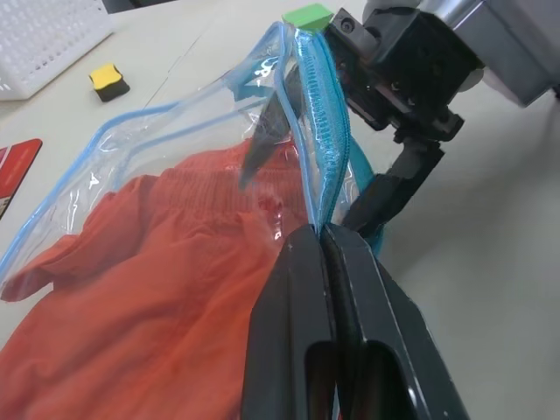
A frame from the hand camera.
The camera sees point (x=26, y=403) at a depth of 17.1 centimetres.
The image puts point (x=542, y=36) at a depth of 11.6 centimetres.
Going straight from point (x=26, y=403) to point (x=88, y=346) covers 4.2 centimetres.
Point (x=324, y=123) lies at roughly 10.3 centimetres from the camera.
